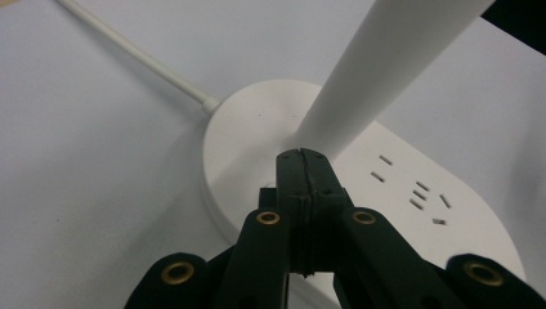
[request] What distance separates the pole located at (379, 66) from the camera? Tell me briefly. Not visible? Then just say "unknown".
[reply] 76 mm from the camera.
